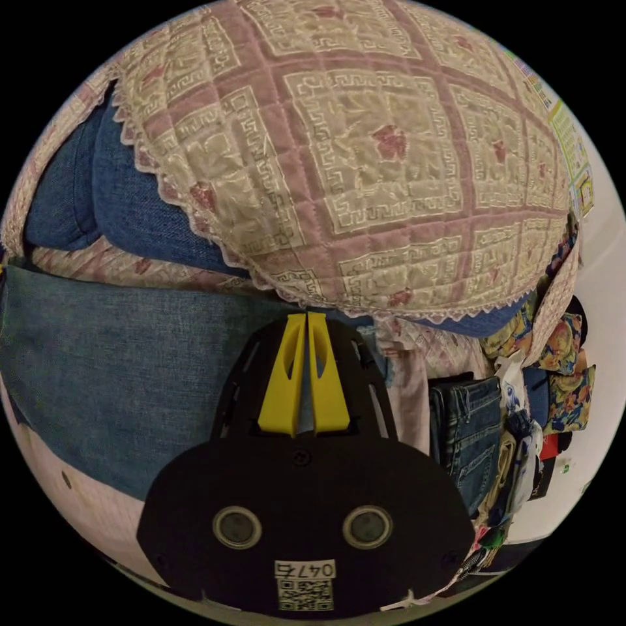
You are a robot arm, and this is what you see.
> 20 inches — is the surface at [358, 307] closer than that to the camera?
Yes.
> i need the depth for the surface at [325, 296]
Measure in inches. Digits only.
8.5
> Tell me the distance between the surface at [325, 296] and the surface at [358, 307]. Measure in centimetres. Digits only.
4.9
